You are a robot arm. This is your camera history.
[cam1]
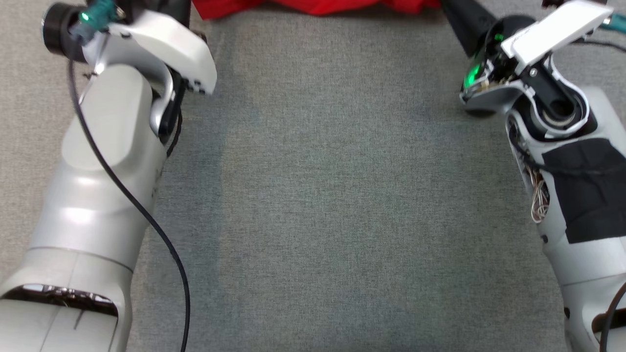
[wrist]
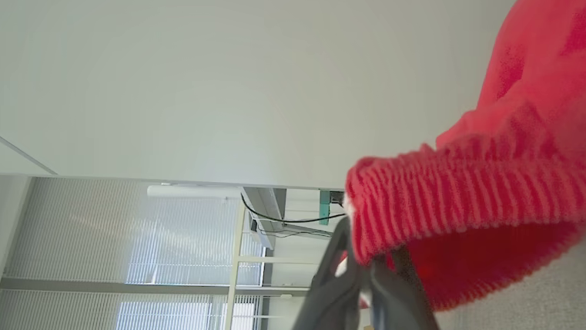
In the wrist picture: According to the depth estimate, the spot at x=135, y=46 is 62.9cm from the camera.
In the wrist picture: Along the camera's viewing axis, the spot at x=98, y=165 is 105.0cm out.
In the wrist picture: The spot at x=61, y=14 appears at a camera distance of 57.7cm.
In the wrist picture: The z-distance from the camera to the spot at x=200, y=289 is 223.7cm.
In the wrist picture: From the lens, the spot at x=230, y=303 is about 224.1cm away.
